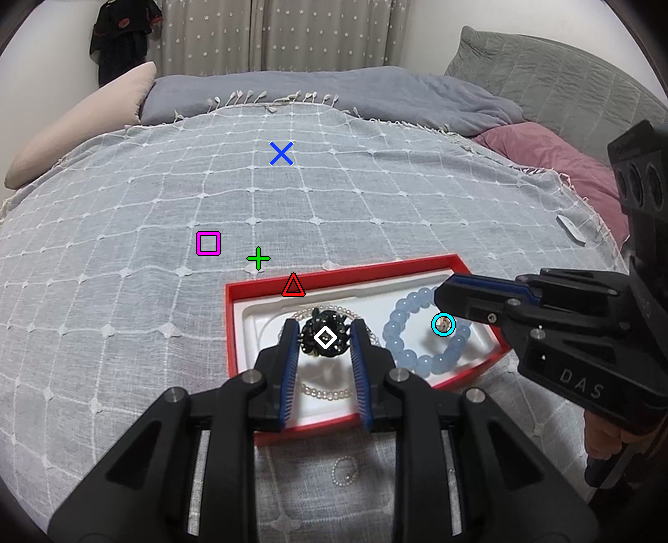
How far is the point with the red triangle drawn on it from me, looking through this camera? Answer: About 0.163 metres.
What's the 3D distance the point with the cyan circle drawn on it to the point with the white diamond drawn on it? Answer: It comes to 0.098 metres.
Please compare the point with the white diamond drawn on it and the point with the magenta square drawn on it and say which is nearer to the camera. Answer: The point with the white diamond drawn on it is nearer the lens.
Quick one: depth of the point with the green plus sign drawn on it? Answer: Approximately 0.240 metres.
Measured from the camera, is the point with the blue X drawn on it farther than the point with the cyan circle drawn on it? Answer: Yes
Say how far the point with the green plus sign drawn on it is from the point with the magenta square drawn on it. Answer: Straight line: 0.061 metres.
